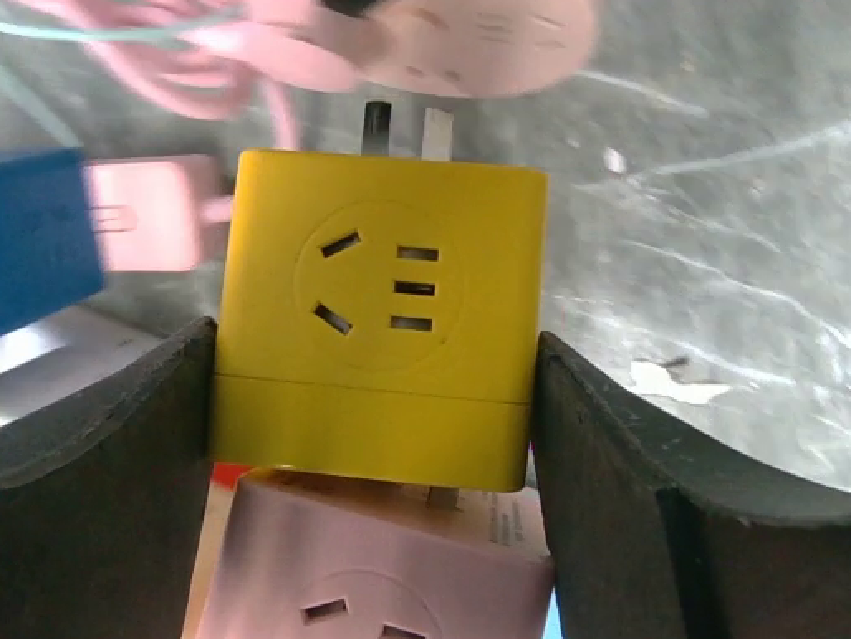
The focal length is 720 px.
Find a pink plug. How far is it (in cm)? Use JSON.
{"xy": [159, 202], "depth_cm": 28.4}
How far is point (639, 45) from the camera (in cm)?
23.7
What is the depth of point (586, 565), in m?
0.102
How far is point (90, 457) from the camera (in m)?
0.082
